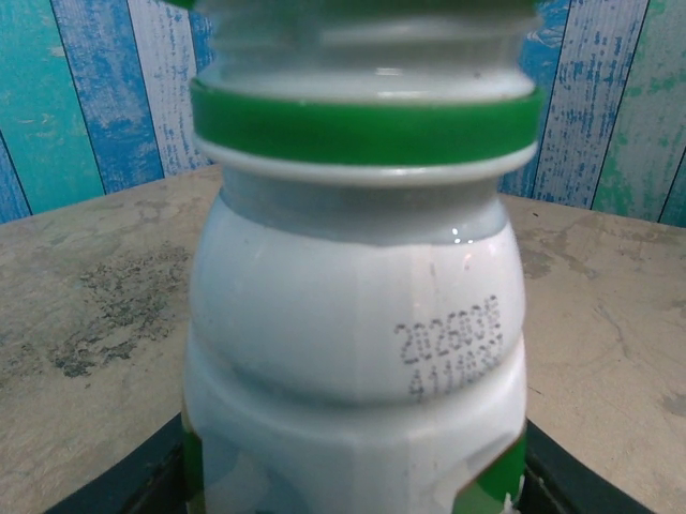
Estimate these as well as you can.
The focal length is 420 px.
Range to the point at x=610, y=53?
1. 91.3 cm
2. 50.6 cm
2. 50.6 cm
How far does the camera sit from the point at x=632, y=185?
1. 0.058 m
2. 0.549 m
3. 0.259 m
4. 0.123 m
2. 0.549 m
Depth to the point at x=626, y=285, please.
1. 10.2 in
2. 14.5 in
2. 14.5 in
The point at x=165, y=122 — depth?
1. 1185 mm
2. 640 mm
2. 640 mm
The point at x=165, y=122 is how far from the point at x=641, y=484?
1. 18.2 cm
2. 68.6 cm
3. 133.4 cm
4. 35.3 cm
2. 68.6 cm
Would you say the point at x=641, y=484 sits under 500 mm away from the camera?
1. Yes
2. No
1. Yes
